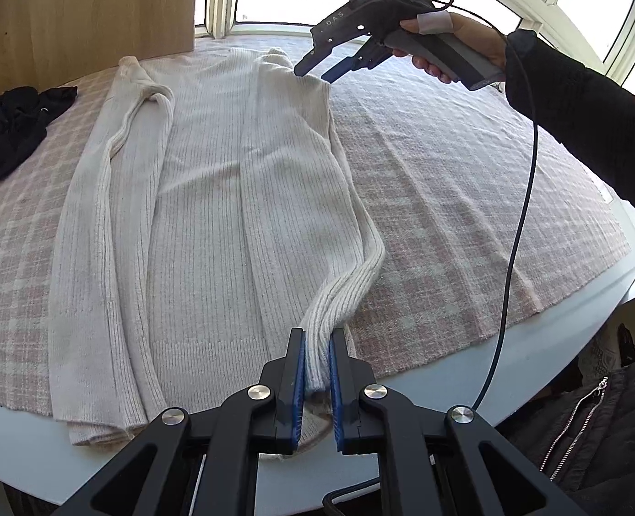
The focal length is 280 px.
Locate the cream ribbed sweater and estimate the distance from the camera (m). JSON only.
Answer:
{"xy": [203, 227], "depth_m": 0.214}

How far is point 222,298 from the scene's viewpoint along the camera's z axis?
0.193 m

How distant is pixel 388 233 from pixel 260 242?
11.8 centimetres

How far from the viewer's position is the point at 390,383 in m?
0.185

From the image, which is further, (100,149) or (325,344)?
(100,149)

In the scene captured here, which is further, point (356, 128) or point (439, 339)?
point (356, 128)

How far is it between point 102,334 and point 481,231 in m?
0.375

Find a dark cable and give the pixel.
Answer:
[524,209]

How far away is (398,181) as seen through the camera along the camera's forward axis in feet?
0.960

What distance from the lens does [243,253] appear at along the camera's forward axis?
21.0cm

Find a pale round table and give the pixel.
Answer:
(11,447)

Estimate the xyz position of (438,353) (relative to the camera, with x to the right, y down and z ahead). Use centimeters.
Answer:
(9.9, 7.8, 20.4)

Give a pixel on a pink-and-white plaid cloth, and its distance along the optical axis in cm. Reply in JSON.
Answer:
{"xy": [460, 209], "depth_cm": 29.4}

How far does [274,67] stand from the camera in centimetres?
32.8

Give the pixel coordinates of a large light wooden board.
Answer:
[94,3]

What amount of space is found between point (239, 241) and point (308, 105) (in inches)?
7.70

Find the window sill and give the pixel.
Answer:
[268,28]

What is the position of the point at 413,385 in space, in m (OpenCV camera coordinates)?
(0.072, 0.096, 0.188)

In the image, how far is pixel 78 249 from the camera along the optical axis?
0.171 meters

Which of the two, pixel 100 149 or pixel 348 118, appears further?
pixel 348 118

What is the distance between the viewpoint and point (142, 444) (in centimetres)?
5.2

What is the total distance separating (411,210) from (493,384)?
0.190 metres

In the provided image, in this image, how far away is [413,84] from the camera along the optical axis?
1.513ft
